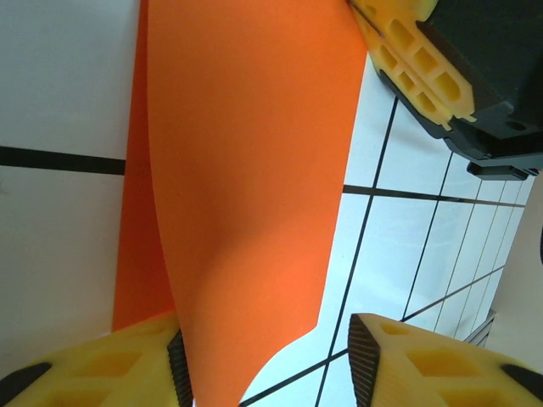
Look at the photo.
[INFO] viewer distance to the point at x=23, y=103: 6.7 centimeters
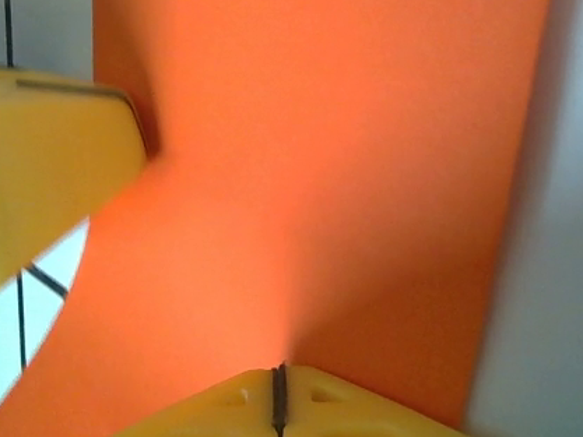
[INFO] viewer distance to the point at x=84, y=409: 15.5 centimeters
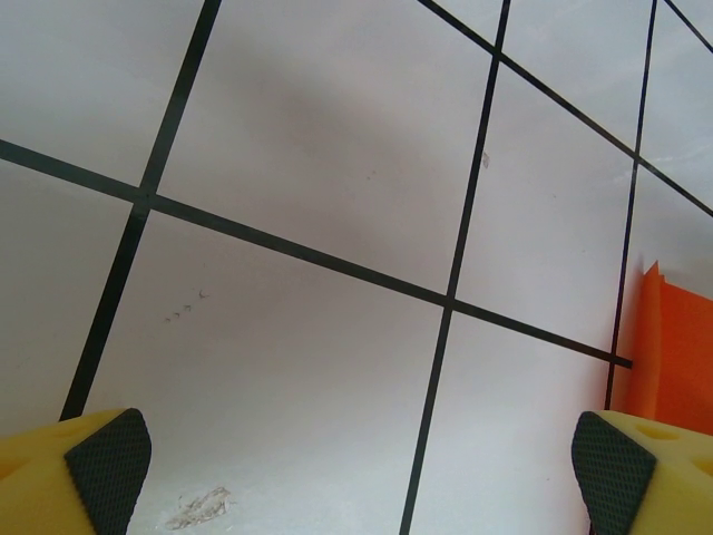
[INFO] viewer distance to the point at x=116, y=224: 10.3 centimeters
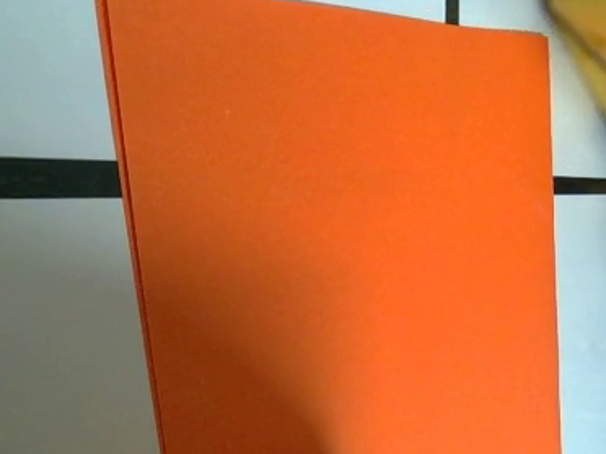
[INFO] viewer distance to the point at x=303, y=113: 8.1 centimeters
